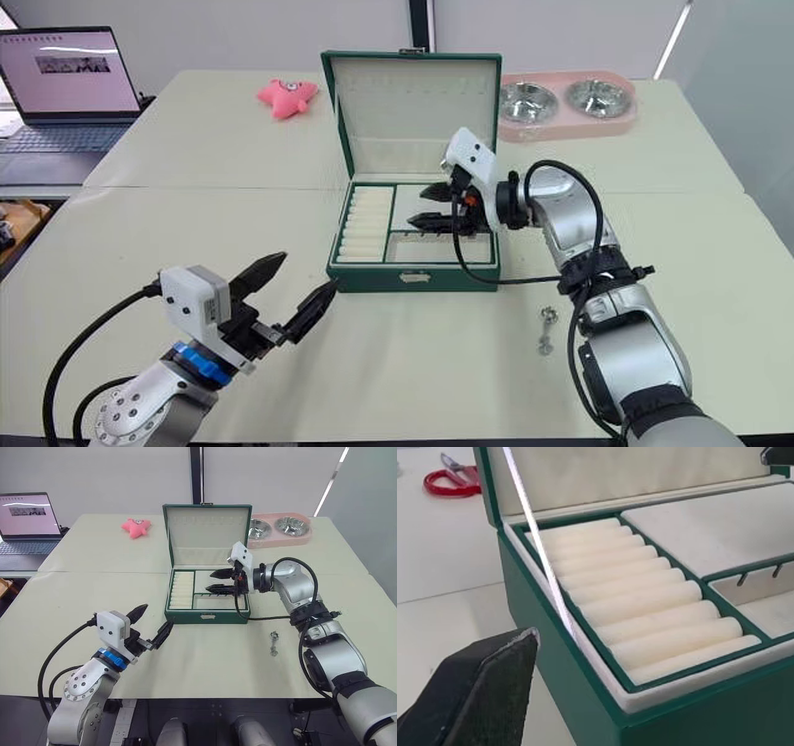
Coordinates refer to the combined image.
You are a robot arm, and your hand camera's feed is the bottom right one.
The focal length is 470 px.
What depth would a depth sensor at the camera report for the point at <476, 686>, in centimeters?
7.3 centimeters

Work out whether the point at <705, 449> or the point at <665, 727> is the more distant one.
The point at <705, 449>

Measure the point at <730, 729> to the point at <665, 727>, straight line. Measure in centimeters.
3.3 centimeters

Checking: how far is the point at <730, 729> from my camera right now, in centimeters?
17.1 centimeters

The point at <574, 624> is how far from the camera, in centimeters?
18.6 centimeters

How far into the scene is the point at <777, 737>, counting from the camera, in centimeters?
19.0 centimeters

